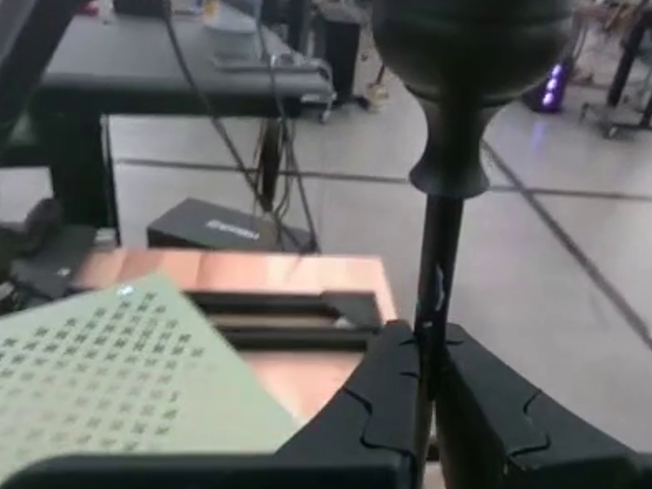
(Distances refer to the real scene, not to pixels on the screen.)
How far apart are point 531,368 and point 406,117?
260.0cm

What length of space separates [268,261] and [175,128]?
2.768 m

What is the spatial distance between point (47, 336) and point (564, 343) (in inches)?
77.15

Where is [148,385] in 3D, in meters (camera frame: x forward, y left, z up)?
(0.303, 0.096, -0.077)

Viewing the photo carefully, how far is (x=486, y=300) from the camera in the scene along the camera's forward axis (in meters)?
2.144

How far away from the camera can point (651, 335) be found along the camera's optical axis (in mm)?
2035

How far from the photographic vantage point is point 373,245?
2.400 metres

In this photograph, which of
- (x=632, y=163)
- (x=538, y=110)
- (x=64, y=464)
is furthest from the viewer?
(x=538, y=110)

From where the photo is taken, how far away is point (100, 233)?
67.2 centimetres

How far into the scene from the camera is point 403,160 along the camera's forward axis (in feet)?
10.803

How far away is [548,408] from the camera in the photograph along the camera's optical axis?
6.7cm

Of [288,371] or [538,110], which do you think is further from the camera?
[538,110]

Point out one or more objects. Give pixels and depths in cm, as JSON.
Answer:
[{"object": "top cup", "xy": [473, 19], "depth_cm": 7.4}]

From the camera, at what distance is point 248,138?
3.194 metres

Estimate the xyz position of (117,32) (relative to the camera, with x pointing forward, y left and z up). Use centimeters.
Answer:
(98.2, 36.2, 37.0)

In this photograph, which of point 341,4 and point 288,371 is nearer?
point 288,371

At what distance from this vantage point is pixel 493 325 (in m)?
2.011

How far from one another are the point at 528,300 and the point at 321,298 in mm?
1781
